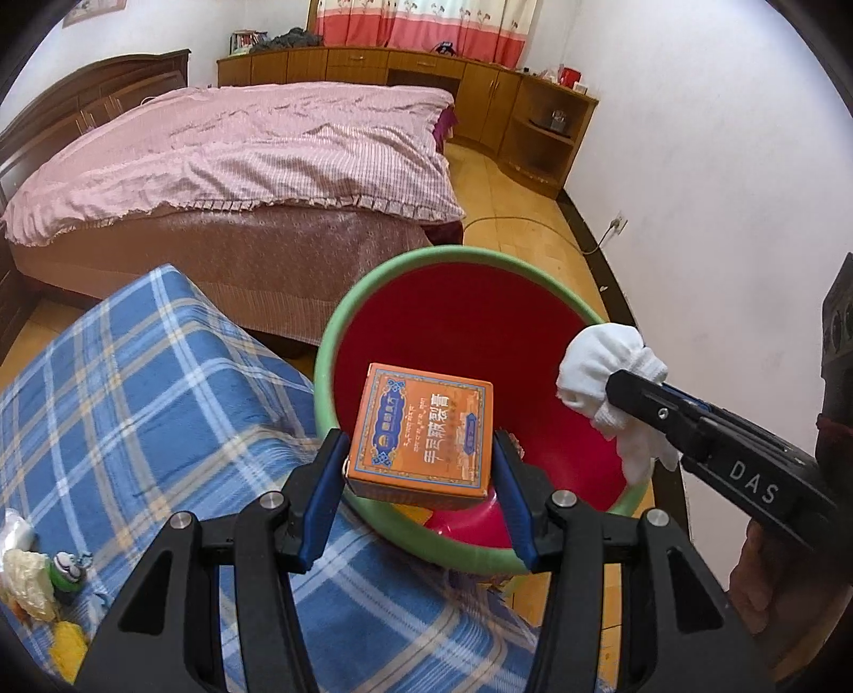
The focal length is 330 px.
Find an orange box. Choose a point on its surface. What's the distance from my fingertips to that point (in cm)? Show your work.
Where the fingertips would meet: at (422, 438), depth ≈ 13.1 cm
Orange box: at (421, 438), depth ≈ 10.6 cm
Forward = object depth − fingertip depth = 10.6 − 13.1 = -2.5 cm
Right of the fingertips ≈ 0.0 cm
Down from the fingertips ≈ -0.6 cm
Straight-line distance = √(forward² + right² + down²) = √((-2.5)² + 0.0² + (-0.6)²) = 2.6 cm
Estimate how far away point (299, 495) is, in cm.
7.9
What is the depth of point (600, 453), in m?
0.24
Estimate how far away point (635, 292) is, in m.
1.09
